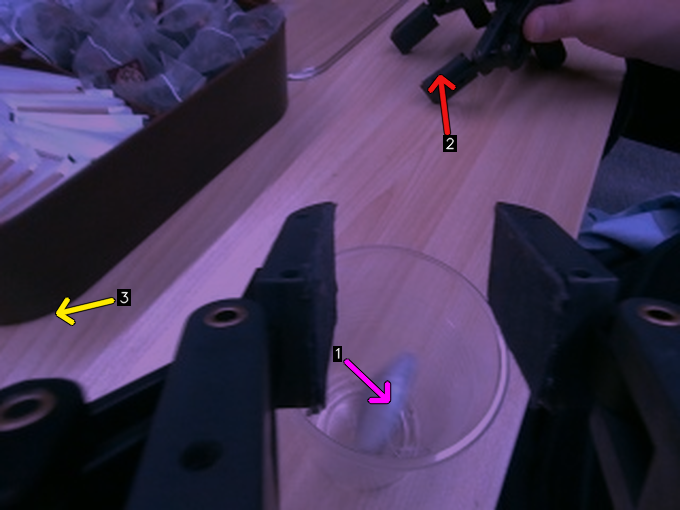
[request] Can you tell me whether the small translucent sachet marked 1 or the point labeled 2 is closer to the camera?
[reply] the small translucent sachet marked 1
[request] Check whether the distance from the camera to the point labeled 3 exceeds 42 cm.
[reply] no
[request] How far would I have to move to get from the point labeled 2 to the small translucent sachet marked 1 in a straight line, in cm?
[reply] 24.4 cm
